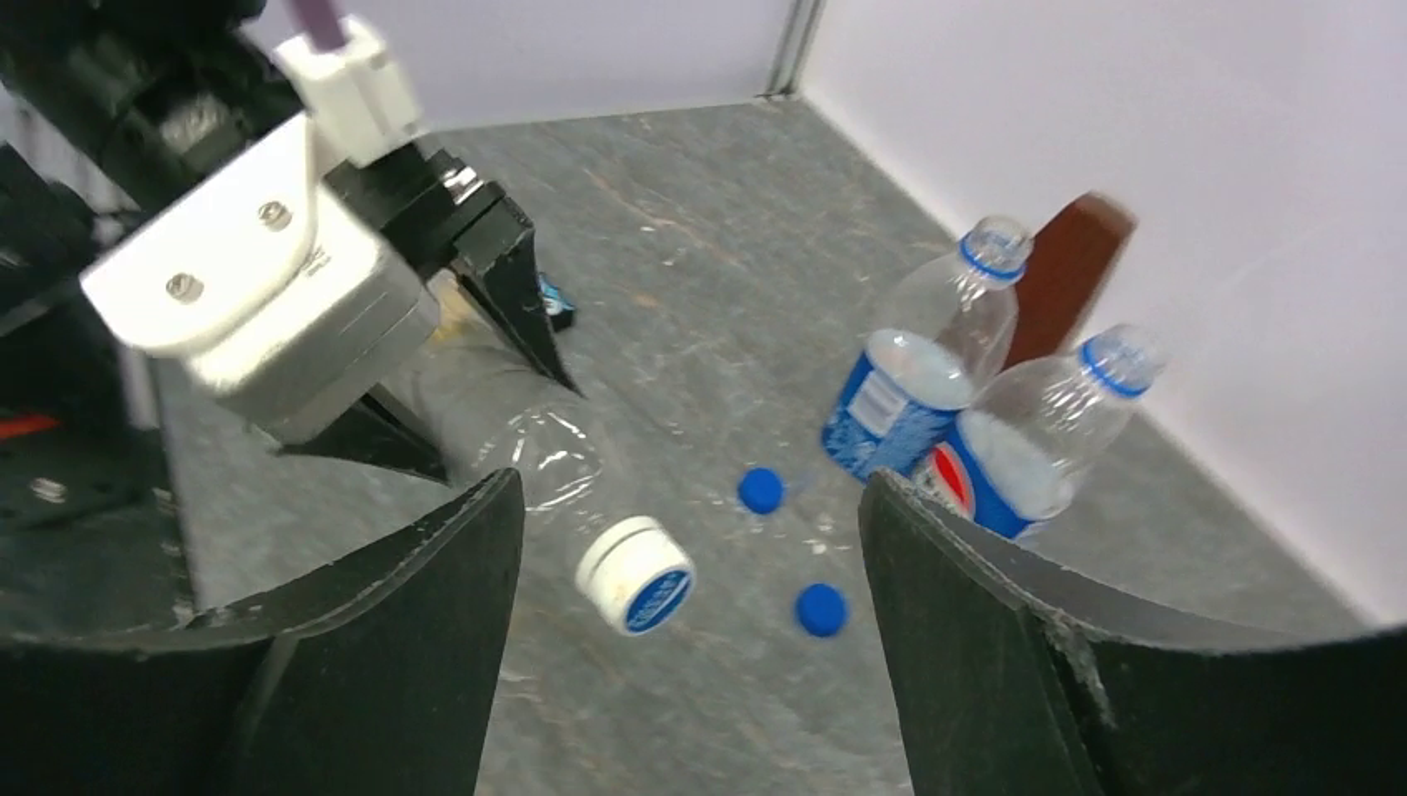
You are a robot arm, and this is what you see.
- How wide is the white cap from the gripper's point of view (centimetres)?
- approximately 2.9cm
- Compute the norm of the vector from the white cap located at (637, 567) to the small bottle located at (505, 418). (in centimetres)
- approximately 6.8cm
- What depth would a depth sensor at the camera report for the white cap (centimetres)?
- approximately 20.4cm
